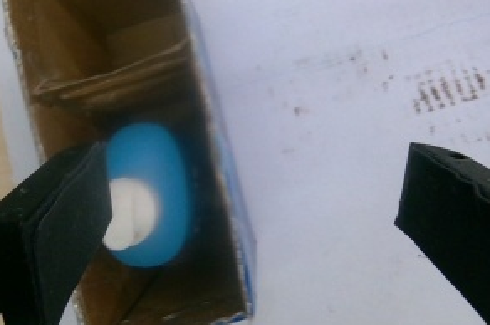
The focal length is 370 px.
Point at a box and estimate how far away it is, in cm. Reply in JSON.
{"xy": [106, 36], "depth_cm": 37.6}
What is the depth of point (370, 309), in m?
0.352
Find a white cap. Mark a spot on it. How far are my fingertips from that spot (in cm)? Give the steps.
Where the fingertips would meet: at (249, 158), depth ≈ 11.4 cm
White cap: at (135, 201), depth ≈ 17.2 cm
Forward = object depth − fingertip depth = 17.2 − 11.4 = 5.8 cm
Right of the fingertips ≈ -4.9 cm
Down from the fingertips ≈ 2.4 cm
Straight-line distance = √(forward² + right² + down²) = √(5.8² + (-4.9)² + 2.4²) = 8.0 cm
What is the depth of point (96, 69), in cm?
32.6
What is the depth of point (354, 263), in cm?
35.5
